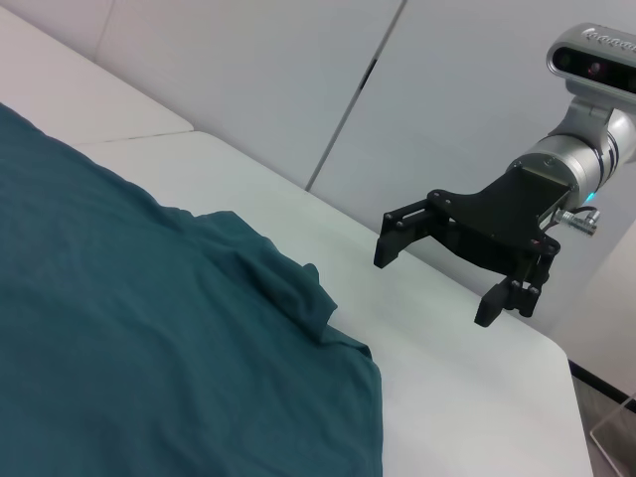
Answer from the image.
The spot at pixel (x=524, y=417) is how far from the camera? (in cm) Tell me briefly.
55.4 cm.
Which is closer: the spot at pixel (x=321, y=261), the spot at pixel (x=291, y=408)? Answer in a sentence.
The spot at pixel (x=291, y=408) is closer to the camera.
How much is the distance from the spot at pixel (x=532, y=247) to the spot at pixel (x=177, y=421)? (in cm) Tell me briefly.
About 23.2 cm.
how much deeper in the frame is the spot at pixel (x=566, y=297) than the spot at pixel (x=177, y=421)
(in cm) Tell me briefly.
Roughly 42.2 cm farther from the camera.
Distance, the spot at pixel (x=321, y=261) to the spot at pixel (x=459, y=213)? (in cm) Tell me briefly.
Looks like 26.3 cm.
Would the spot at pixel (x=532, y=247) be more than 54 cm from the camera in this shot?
No
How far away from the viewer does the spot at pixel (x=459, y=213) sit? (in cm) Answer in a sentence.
That's 40.0 cm.
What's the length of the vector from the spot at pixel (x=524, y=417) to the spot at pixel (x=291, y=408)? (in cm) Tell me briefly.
Straight line: 26.3 cm.
